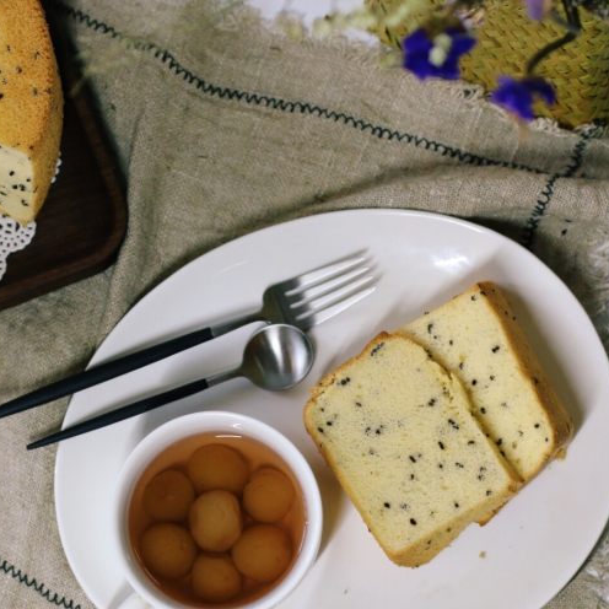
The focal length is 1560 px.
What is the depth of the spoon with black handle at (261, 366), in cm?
71.4
